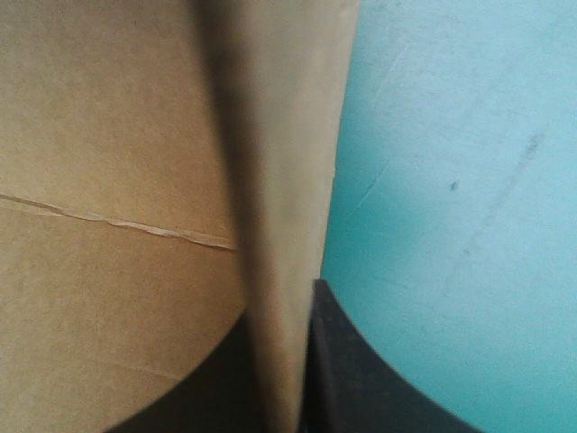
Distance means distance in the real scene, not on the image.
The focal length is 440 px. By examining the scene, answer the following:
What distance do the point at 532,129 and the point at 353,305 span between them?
11.6 centimetres

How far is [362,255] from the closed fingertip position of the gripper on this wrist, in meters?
0.10

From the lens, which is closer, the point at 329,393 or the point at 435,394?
the point at 329,393

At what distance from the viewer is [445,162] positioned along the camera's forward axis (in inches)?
8.20

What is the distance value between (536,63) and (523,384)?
5.93 inches

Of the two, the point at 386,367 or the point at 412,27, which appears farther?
the point at 412,27

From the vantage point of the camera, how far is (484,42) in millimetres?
200

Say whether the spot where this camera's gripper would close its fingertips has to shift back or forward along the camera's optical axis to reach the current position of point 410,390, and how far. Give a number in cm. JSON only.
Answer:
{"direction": "back", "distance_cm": 5.0}

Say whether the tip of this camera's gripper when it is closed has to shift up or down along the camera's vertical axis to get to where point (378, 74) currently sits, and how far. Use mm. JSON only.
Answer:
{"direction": "up", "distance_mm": 88}

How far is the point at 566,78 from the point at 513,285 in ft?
0.32

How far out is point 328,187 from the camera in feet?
0.70

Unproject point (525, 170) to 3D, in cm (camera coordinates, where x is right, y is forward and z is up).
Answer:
(10.8, 20.4, 1.2)

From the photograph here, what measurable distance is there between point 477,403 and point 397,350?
46mm

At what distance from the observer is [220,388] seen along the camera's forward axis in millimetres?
71

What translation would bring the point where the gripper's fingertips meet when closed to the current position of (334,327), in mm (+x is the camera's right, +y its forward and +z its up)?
(8, -30, 5)

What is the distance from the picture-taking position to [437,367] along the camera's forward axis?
22.1 cm

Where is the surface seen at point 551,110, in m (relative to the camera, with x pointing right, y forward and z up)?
(0.117, 0.200, 0.038)

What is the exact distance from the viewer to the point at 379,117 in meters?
0.21

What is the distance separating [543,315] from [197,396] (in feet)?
0.65

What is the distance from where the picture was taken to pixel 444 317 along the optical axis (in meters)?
0.22

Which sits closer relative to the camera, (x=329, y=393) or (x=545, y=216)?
(x=329, y=393)

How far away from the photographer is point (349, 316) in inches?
8.79

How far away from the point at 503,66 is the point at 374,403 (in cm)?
18.0

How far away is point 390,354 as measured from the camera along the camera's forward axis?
0.733ft

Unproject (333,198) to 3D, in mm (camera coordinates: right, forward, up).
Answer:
(22, 217, -2)
